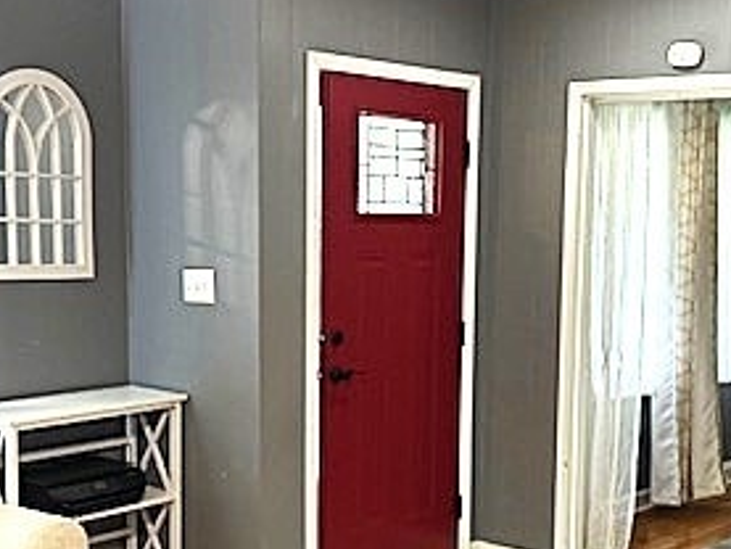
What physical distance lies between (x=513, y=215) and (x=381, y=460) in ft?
3.73

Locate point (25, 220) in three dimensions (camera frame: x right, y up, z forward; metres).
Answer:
(-1.20, 0.19, 4.63)

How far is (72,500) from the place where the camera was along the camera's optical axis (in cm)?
434

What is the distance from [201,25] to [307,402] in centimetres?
139

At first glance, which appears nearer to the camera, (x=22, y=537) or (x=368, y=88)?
(x=22, y=537)

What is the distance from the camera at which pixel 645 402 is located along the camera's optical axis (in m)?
6.57

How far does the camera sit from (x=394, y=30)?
4.99 m

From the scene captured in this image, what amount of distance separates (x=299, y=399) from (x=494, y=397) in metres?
1.09

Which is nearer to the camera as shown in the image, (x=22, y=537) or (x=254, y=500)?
(x=22, y=537)

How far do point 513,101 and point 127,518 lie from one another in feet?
7.37

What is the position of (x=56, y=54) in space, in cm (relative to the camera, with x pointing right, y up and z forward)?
(-110, 79, 473)

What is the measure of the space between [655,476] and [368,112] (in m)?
2.77

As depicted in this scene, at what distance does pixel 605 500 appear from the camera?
558 centimetres

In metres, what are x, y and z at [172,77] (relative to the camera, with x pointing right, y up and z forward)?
(-0.70, 0.71, 4.78)

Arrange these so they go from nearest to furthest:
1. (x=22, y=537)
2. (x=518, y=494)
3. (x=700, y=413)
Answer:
(x=22, y=537)
(x=518, y=494)
(x=700, y=413)

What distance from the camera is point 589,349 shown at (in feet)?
17.5

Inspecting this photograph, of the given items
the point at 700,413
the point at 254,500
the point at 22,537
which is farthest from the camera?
the point at 700,413

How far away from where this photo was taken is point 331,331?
484 centimetres

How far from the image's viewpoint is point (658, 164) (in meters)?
6.22

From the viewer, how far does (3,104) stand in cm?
456

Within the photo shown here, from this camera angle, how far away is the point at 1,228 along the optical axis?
4.56m

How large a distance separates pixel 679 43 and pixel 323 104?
1.33 meters

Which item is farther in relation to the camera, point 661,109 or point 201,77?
point 661,109
